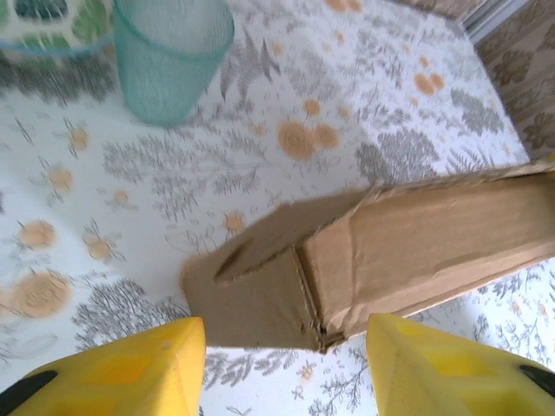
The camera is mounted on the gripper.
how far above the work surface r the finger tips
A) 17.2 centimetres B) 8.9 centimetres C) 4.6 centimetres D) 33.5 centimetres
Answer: A
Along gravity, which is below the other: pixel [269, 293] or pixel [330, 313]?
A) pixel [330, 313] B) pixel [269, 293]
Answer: B
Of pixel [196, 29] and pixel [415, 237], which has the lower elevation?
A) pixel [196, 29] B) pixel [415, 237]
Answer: A
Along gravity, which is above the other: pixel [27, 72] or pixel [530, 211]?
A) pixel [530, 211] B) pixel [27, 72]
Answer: A
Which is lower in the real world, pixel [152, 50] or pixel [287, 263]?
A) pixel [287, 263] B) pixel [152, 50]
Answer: B
